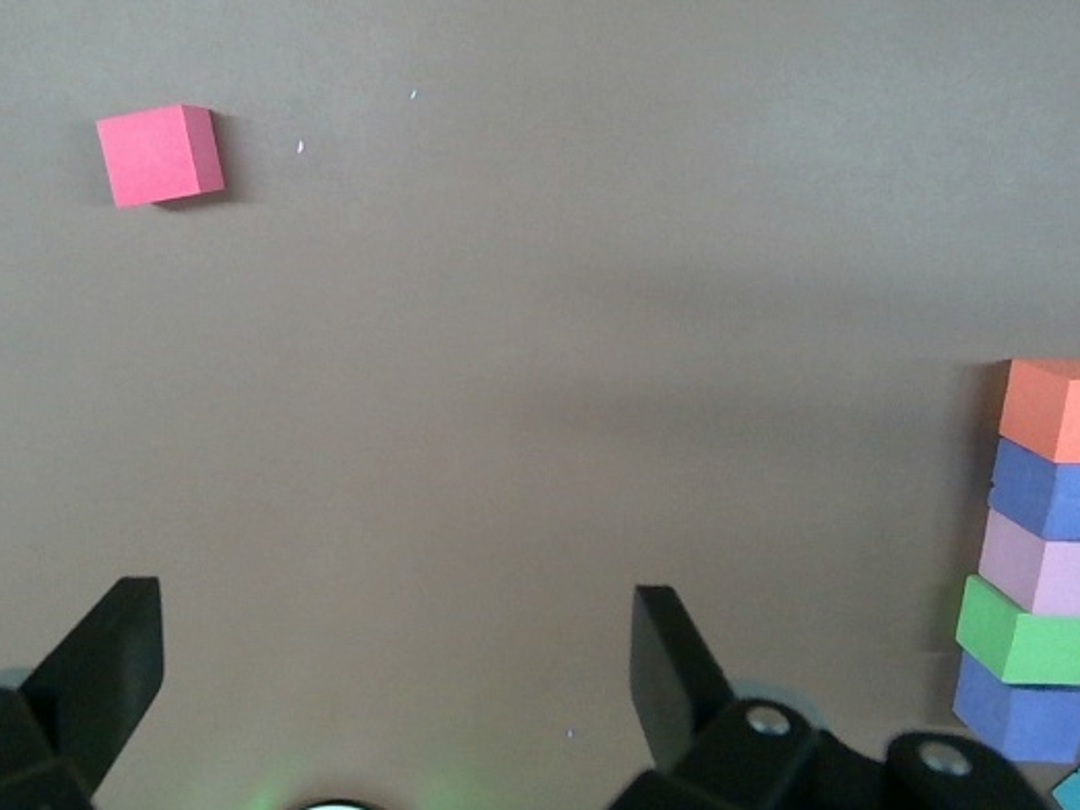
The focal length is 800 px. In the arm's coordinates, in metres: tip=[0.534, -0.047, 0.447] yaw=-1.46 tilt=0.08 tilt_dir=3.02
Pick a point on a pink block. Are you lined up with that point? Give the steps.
Pink block: at (160, 149)
Spot straight below the gripper: (445, 306)
Offset right in the image ≈ -0.187 m
Offset up in the image ≈ 0.119 m
Image right, in the arm's axes = (cos(yaw), sin(yaw)) = (cos(-1.46), sin(-1.46)) = (0.111, -0.994)
Image up, in the arm's axes = (-sin(yaw), cos(yaw)) = (0.994, 0.111)
Move = offset right × image right + offset up × image up = -0.187 × (0.111, -0.994) + 0.119 × (0.994, 0.111) = (0.098, 0.199) m
New position = tip + move = (0.534, -0.047) + (0.098, 0.199) = (0.632, 0.152) m
Length of the move = √(0.098² + 0.199²) = 0.222 m
Lined up (within 0.02 m)? 0.222 ≥ 0.02, so no
